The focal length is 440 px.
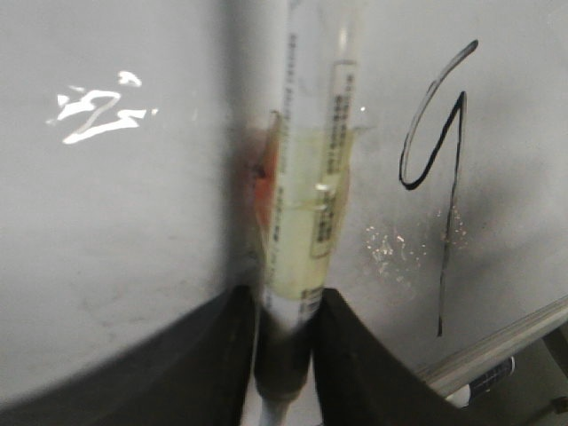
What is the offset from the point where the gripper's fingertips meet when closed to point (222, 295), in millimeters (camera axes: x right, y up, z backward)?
(-17, 6, -3)

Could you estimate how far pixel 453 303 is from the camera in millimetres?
207

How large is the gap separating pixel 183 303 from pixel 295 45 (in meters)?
0.069

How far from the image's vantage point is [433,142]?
16.0 cm

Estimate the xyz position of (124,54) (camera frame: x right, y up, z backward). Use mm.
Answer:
(-32, 28, -89)

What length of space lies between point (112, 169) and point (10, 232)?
0.023m

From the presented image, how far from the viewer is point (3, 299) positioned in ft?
0.292

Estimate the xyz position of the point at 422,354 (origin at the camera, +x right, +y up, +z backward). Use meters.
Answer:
(0.063, -0.073, -0.202)

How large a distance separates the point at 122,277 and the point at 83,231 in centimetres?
1.4

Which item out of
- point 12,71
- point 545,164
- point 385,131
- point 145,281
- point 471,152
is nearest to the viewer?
point 12,71

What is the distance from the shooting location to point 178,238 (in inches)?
4.19

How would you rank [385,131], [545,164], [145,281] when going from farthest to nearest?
[545,164]
[385,131]
[145,281]

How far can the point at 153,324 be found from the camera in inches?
4.29

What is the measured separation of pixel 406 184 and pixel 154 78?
0.098 metres

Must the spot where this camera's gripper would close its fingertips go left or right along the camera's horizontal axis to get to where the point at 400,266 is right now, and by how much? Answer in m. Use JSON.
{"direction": "right", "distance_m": 0.046}

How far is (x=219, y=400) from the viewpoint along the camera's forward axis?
2.61 inches

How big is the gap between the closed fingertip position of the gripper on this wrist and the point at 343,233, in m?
0.040

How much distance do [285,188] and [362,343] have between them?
35 mm

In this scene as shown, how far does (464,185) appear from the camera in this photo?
182mm

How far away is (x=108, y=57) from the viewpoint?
8.8 centimetres

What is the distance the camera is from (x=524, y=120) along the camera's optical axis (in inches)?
7.77

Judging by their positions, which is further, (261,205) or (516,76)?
(516,76)

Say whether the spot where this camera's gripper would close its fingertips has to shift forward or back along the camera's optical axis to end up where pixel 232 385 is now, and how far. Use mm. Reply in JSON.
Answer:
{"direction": "back", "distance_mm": 39}

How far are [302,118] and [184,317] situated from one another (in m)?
0.061

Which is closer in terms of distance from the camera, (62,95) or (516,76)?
(62,95)

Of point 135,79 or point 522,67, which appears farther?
point 522,67

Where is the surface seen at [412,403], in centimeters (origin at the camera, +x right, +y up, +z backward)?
(1.9, -3.2, -6.7)
